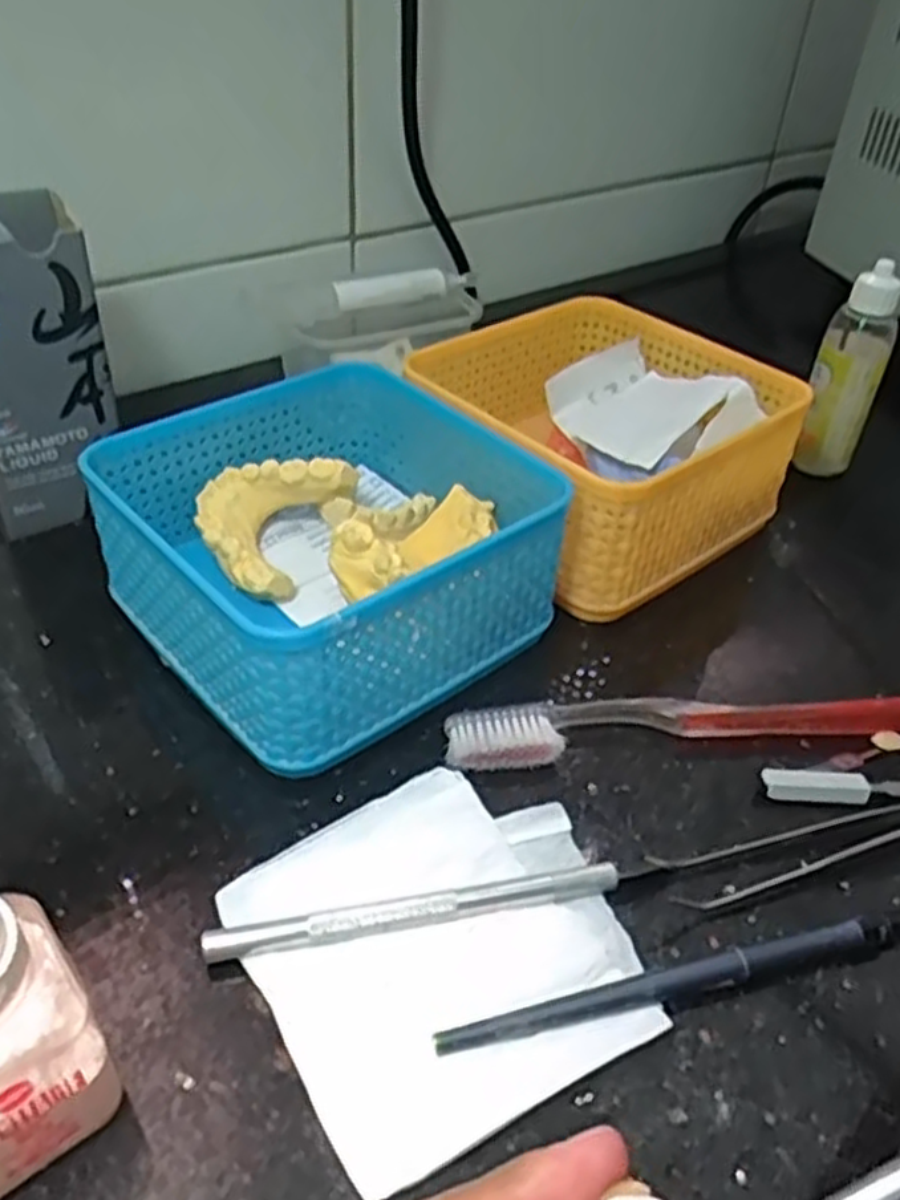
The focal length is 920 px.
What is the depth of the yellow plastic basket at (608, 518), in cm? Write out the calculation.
Opposite edges: (510, 318), (685, 580)
Physical size ≈ 13.8 cm
Size in pixels = sqrt((685 - 510)^2 + (580 - 318)^2) = 315 px
Depth = focal length * physical size / size in pixels = 920 * 13.8 / 315 = 40.3 cm
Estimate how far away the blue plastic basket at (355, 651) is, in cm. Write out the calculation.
Opposite edges: (193, 695), (563, 474)
Physical size ≈ 15.7 cm
Size in pixels = sqrt((563 - 193)^2 + (695 - 474)^2) = 431 px
Depth = focal length * physical size / size in pixels = 920 * 15.7 / 431 = 33.5 cm
